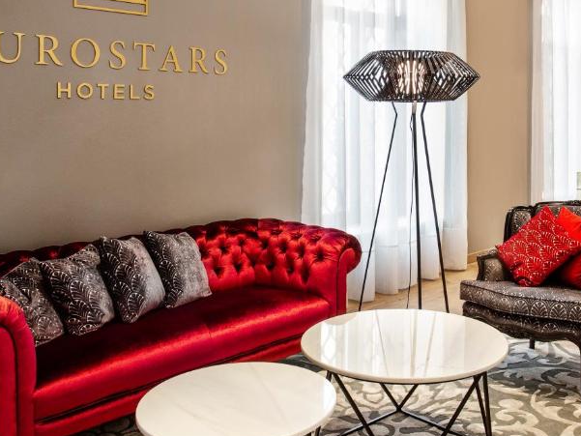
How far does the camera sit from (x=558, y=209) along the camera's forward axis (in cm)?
397

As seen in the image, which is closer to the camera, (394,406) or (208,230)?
(394,406)

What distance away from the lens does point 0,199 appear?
11.6ft

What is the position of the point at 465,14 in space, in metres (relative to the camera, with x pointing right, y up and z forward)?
(1.58, 1.85, 6.02)

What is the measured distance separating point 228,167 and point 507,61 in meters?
3.57

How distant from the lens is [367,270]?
15.8 ft

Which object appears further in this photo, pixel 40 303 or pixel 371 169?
pixel 371 169

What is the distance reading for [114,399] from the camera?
2.96m

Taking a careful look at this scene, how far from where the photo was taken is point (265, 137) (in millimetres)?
4572

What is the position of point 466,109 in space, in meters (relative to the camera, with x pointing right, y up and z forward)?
(1.57, 0.97, 5.93)

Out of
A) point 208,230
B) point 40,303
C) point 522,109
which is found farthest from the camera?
point 522,109

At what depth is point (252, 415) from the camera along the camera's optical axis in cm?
215

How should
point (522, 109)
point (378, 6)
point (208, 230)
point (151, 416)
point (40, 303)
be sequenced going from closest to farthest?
1. point (151, 416)
2. point (40, 303)
3. point (208, 230)
4. point (378, 6)
5. point (522, 109)

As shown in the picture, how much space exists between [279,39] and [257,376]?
109 inches

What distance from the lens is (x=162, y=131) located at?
4085 millimetres

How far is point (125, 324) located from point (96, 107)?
1235 millimetres

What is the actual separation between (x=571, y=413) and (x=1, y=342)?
8.03ft

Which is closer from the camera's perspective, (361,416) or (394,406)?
(361,416)

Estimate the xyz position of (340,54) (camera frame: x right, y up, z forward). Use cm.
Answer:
(36, 117, 486)

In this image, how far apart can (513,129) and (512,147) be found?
19 centimetres

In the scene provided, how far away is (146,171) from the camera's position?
4034 mm

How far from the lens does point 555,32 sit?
7.18m

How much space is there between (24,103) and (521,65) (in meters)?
4.98
